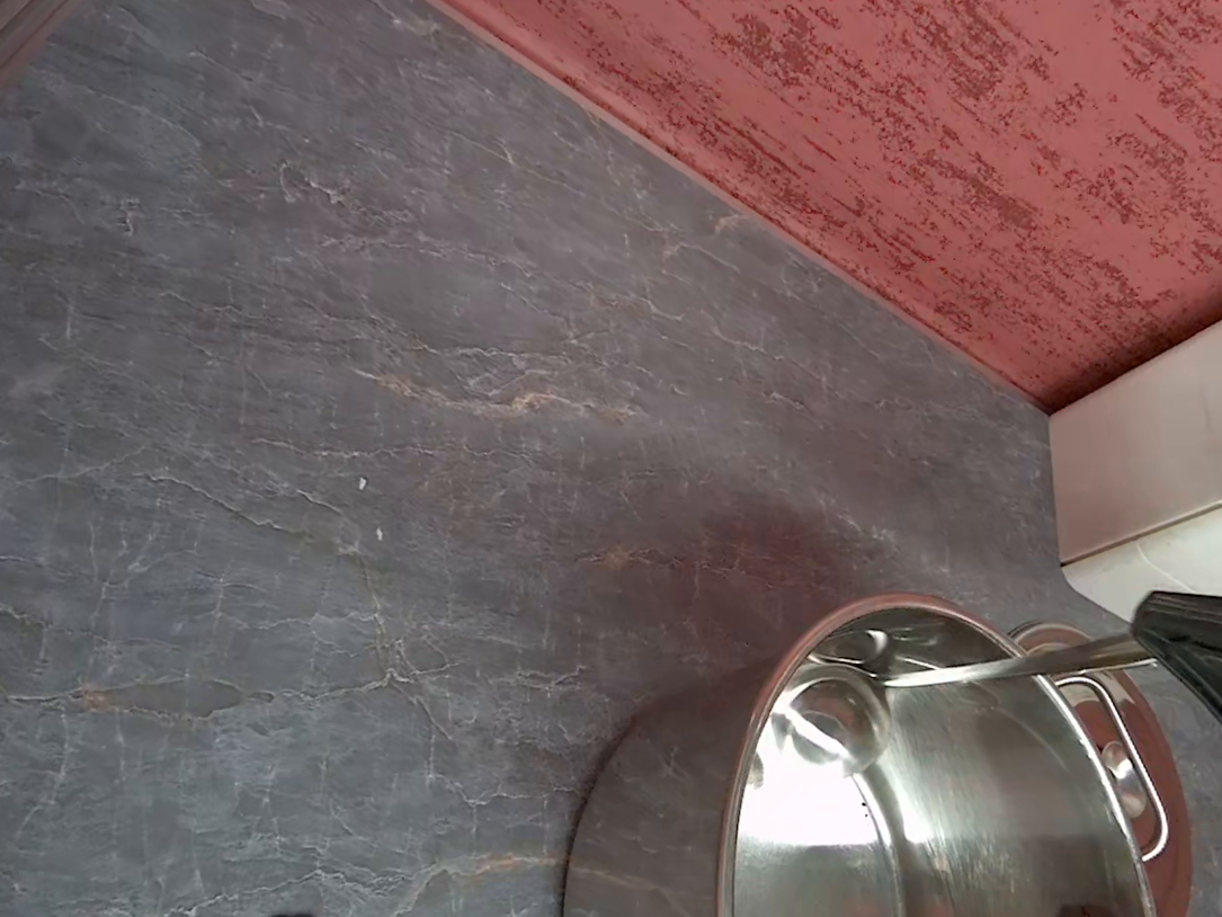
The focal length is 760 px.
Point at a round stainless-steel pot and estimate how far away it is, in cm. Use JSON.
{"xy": [840, 842], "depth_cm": 49.9}
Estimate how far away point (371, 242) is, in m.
0.476
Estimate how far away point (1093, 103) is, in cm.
58.6
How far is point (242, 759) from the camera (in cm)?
35.0
